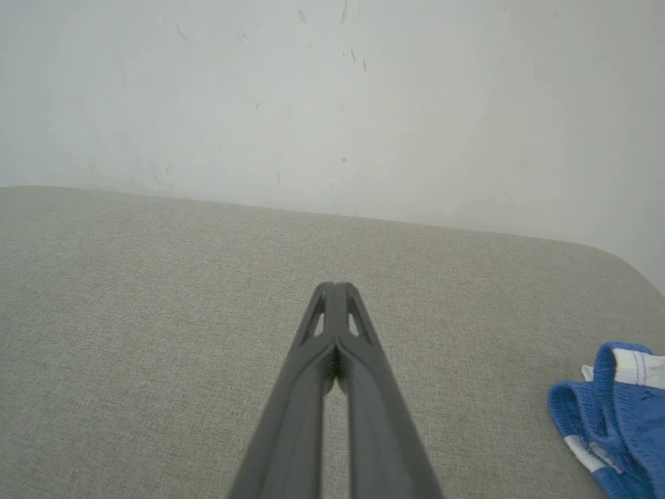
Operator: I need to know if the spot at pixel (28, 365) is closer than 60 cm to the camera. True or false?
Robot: True.
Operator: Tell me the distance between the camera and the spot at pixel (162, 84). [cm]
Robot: 58.6 cm.
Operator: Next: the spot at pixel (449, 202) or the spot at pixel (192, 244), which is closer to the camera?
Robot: The spot at pixel (192, 244).
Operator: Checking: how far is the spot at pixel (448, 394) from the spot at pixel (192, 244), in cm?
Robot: 31.3 cm.
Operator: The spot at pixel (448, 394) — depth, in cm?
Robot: 25.4 cm.
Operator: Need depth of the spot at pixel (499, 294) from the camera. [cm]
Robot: 35.7 cm.
